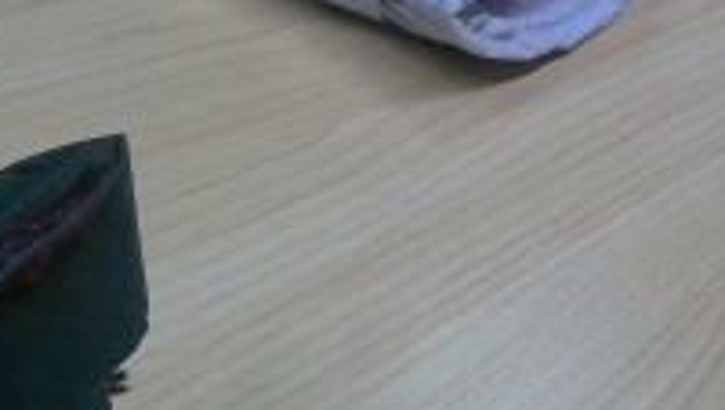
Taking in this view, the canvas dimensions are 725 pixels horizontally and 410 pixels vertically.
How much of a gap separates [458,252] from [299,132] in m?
0.066

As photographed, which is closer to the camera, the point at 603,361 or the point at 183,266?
the point at 603,361

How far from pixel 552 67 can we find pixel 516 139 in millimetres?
45

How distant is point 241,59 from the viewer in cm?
26.2

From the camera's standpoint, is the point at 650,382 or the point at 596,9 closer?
the point at 650,382

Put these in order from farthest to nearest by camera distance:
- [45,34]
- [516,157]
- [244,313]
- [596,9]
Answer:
[45,34], [596,9], [516,157], [244,313]

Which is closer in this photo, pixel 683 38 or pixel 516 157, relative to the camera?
pixel 516 157

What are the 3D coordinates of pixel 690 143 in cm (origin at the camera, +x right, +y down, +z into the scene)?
(9.4, -1.7, 21.5)

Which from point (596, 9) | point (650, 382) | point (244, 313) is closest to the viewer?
point (650, 382)

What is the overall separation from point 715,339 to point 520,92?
10.4 centimetres

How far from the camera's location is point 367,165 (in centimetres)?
21.5

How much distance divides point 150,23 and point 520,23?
5.23 inches

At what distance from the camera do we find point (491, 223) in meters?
0.194

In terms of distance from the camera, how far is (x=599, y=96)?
236mm

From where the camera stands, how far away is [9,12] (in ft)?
0.972

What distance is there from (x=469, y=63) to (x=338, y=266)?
100 millimetres

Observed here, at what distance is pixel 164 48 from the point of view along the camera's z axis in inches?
10.62

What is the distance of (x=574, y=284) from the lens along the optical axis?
0.177 m

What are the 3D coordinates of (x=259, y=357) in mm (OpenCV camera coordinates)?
(-20, 31, 167)

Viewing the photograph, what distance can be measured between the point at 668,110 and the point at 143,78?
6.47 inches

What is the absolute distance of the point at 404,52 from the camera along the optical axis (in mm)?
262

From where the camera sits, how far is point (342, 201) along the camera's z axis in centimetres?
20.4

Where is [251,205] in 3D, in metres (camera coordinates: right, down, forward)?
(-0.027, 0.000, 0.205)
